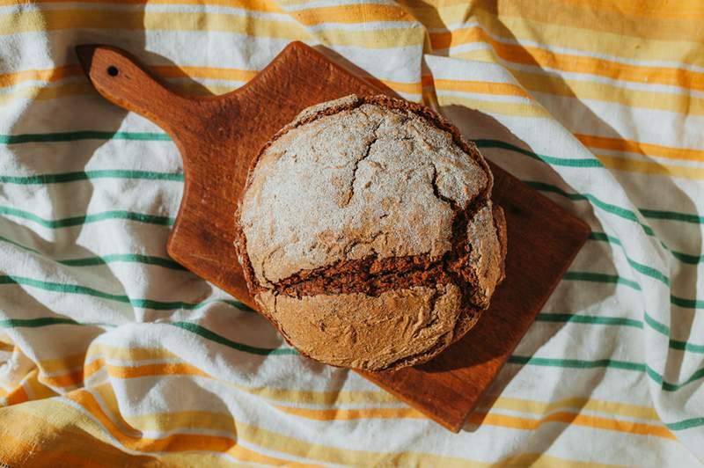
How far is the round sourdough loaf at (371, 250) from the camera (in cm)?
56.7
